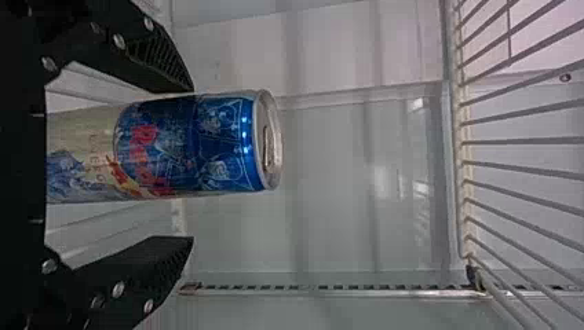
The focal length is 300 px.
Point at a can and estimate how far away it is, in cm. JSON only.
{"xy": [192, 146], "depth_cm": 13.3}
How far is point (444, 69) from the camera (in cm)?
27.5
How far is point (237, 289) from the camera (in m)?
0.287
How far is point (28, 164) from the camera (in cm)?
8.0
